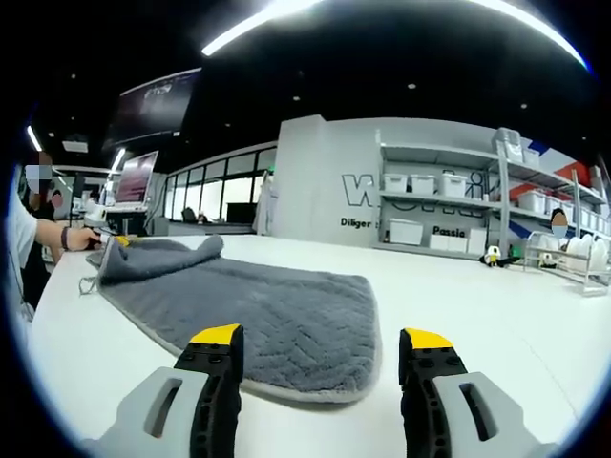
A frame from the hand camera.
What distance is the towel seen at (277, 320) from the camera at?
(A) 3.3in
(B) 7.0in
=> (B)
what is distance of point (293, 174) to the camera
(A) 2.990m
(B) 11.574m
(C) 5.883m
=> (A)
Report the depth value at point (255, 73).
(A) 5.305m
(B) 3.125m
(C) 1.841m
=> (C)
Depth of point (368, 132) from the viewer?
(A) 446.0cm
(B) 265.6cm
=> (B)
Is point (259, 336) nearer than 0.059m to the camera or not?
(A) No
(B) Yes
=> (A)
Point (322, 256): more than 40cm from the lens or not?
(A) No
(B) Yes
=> (B)
